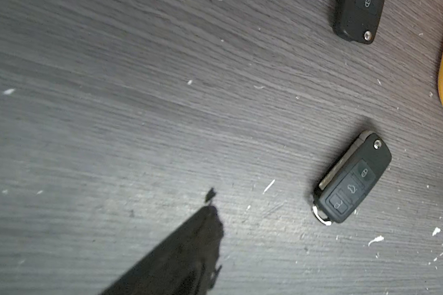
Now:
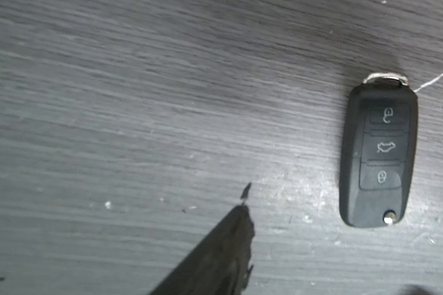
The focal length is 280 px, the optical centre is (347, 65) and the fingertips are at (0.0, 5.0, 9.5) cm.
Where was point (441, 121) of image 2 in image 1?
out of view
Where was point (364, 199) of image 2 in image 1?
[355, 15]
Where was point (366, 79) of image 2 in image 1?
out of view
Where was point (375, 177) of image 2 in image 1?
[364, 0]
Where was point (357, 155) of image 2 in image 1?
out of view
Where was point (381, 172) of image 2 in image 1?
out of view
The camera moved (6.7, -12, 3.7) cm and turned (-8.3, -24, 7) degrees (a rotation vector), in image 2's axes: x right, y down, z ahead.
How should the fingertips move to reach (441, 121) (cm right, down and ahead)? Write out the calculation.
In image 1: out of view, so can't triangulate
Depth by eye: about 14.5 cm
Right of the camera: about 4.9 cm
Down from the camera: about 2.7 cm
From the fingertips = (right, down, depth) - fingertips = (4.9, 2.7, 14.5) - (0.0, 5.0, 9.5) = (4.9, -2.3, 5.0) cm
Is that point where the fingertips would close? no
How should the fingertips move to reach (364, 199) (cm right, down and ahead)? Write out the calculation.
In image 1: (355, 15)
Lens distortion: small
Corrected for the turn = (355, 15) rotated by (8.3, 24, -7) degrees = (474, -45)
Parallax in y = -45 - 199 = -244 px
Pixels from centre = -45 - 65 = -110 px
Depth = (focal length * move down - pixels from centre * move ahead) / parallax = (280 * (-12) - (-110) * 3.7) / (-244) = (-3360 - (-407)) / (-244) = -2953 / (-244) = 12.1 cm
Right of the camera: about 0.7 cm
Down from the camera: about 5.5 cm
From the fingertips = (right, down, depth) - fingertips = (0.7, 5.5, 12.1) - (0.0, 5.0, 9.5) = (0.7, 0.5, 2.6) cm
Is that point where the fingertips would close? no
